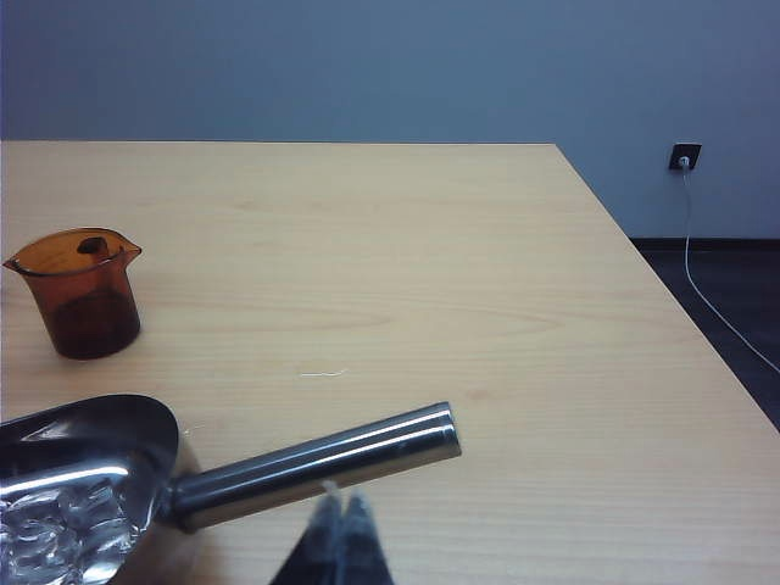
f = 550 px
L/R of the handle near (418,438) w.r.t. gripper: Right
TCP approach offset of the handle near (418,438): 0.07 m
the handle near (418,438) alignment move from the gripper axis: 0.01 m right / 0.05 m down
